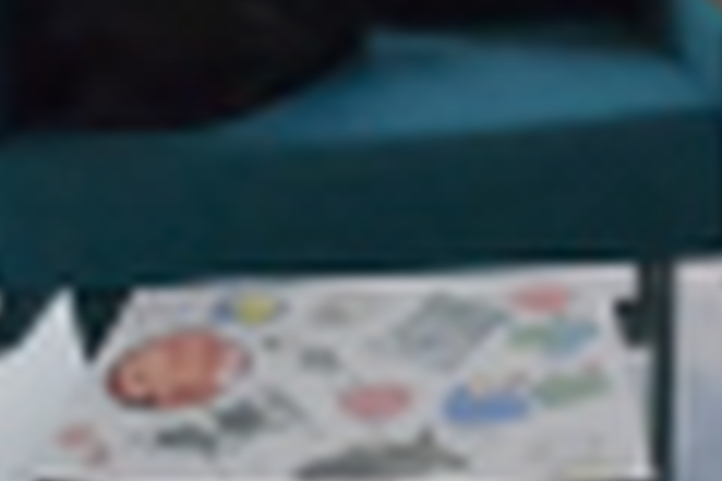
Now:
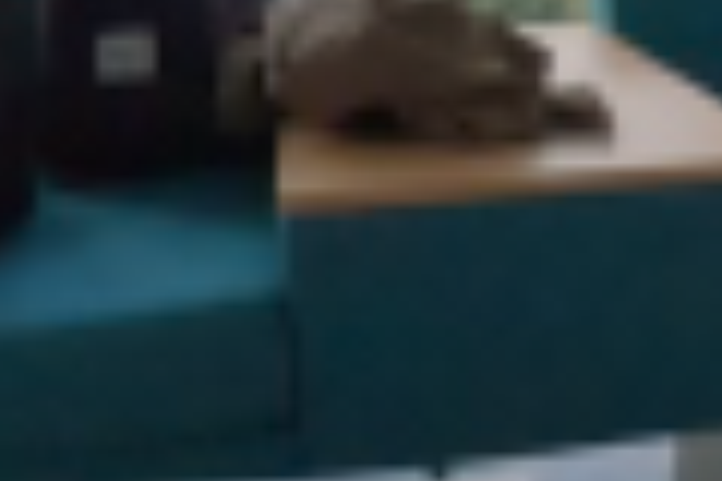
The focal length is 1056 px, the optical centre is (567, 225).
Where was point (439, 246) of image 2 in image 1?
out of view
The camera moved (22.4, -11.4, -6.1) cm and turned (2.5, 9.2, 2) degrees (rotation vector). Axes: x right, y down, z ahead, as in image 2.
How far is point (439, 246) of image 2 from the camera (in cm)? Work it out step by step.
Match in image 1: out of view, so can't triangulate
Depth ≈ 86.6 cm
